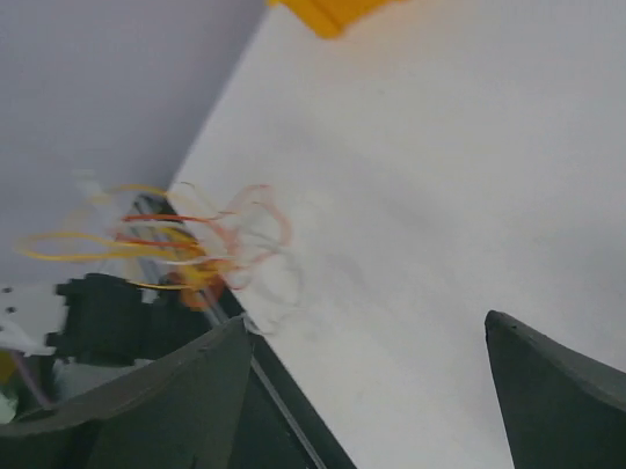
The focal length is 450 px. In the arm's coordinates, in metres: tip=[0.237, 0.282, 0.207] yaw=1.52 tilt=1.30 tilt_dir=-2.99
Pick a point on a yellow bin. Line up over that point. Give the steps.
Yellow bin: at (326, 9)
Going straight down, the gripper lands at: (543, 378)
Gap right in the image ≈ -0.162 m
Gap up in the image ≈ 0.391 m
Image right, in the arm's axes = (cos(yaw), sin(yaw)) = (cos(1.52), sin(1.52)) = (0.051, 0.999)
Image up, in the arm's axes = (-sin(yaw), cos(yaw)) = (-0.999, 0.051)
Move = gap right × image right + gap up × image up = -0.162 × (0.051, 0.999) + 0.391 × (-0.999, 0.051) = (-0.399, -0.142) m
New position = tip + move = (0.237, 0.282) + (-0.399, -0.142) = (-0.162, 0.140) m
Length of the move = √((-0.399)² + (-0.142)²) = 0.424 m
Lined up before moving (within 0.02 m)? 0.424 ≥ 0.02, so no
